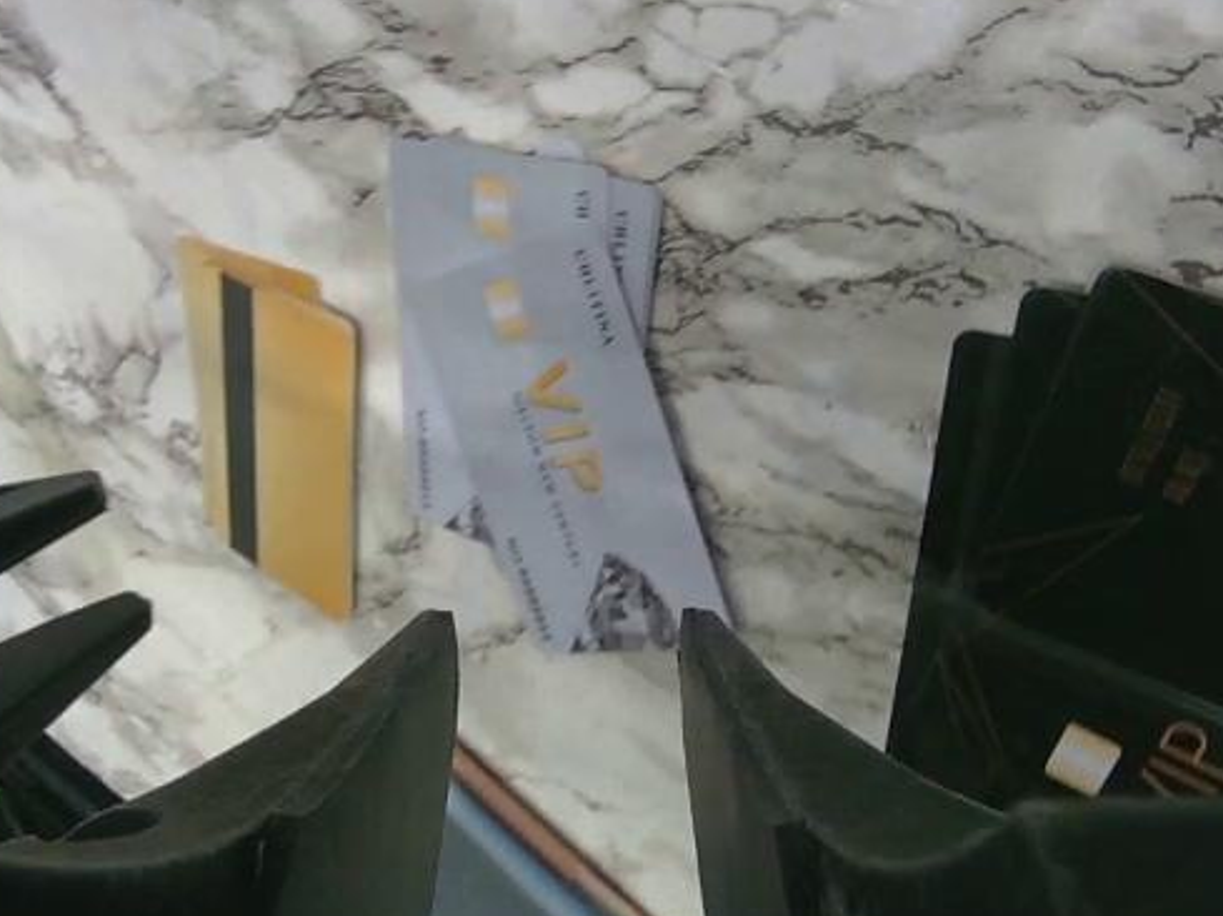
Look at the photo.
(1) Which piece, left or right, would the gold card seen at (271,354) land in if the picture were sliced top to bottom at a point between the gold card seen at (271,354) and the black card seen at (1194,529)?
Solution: Left
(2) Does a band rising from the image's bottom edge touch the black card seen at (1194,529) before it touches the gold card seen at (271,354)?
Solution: Yes
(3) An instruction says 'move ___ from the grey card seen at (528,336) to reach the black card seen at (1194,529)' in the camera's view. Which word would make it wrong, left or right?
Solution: Left
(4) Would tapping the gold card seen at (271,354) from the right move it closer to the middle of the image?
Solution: No
